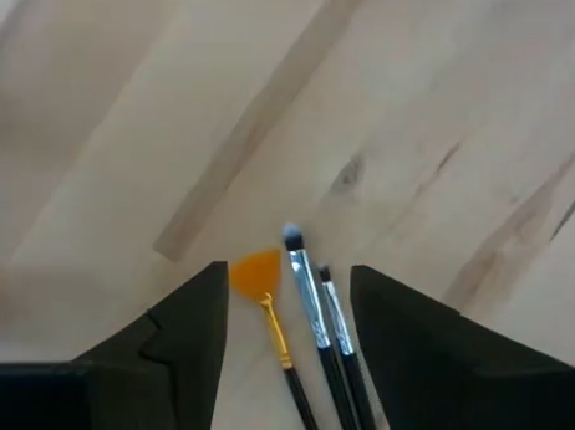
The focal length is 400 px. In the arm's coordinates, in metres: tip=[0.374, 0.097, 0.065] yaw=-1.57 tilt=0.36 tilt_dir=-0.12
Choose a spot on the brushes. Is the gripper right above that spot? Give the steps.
Brushes: at (315, 316)
Where the gripper would land: (274, 258)
Gap right in the image ≈ 0.017 m
Gap up in the image ≈ -0.024 m
Image right, in the arm's axes = (cos(yaw), sin(yaw)) = (cos(-1.57), sin(-1.57)) = (0.001, -1.000)
Image up, in the arm's axes = (-sin(yaw), cos(yaw)) = (1.000, 0.001)
Move = gap right · image right + gap up · image up = 0.017 · (0.001, -1.000) + (-0.024) · (1.000, 0.001) = (-0.024, -0.017) m
Target = tip + move = (0.374, 0.097) + (-0.024, -0.017) = (0.350, 0.080) m
Length of the move = √((-0.024)² + (-0.017)²) = 0.029 m
Lined up (within 0.02 m)? 0.029 ≥ 0.02, so no
